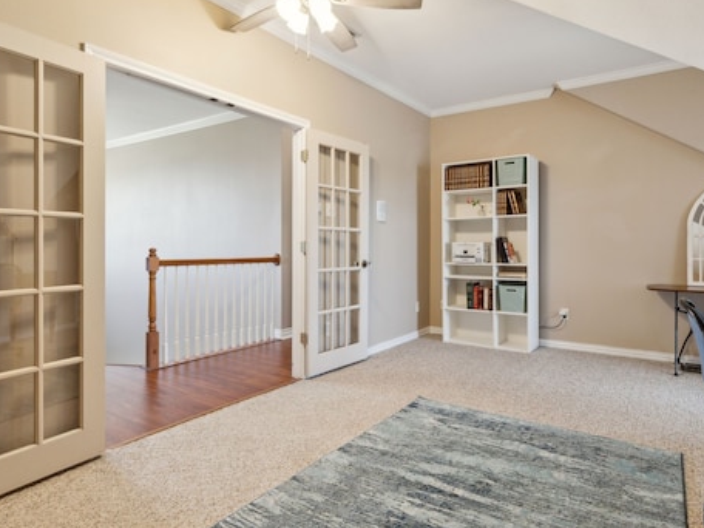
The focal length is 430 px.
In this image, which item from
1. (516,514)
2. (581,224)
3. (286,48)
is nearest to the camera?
(516,514)

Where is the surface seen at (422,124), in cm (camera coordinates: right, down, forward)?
(83, -164, 497)

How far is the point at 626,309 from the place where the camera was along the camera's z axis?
156 inches

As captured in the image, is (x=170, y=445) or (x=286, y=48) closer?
(x=170, y=445)

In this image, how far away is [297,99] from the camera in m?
3.38

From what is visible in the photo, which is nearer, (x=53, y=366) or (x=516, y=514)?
(x=516, y=514)

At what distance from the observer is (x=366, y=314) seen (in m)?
4.01

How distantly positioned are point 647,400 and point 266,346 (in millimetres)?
3418

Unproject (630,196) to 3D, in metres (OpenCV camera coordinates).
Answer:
(2.62, -0.63, 3.90)

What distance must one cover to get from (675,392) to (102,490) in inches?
139

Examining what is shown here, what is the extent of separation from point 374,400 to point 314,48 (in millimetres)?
2760

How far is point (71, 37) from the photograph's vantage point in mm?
2151

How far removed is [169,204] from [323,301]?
3710 millimetres

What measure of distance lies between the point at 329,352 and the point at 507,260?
201 cm

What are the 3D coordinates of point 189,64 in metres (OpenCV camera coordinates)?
(-0.97, -1.21, 2.64)

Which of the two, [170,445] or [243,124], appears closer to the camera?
[170,445]

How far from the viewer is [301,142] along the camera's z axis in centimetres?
342

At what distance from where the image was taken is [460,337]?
15.6ft

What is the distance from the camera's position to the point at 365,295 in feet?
13.0

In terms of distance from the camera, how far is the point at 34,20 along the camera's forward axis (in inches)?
80.1

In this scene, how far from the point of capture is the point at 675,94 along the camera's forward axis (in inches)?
140

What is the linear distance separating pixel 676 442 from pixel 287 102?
3274 mm

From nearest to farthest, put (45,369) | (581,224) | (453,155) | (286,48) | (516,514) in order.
(516,514), (45,369), (286,48), (581,224), (453,155)
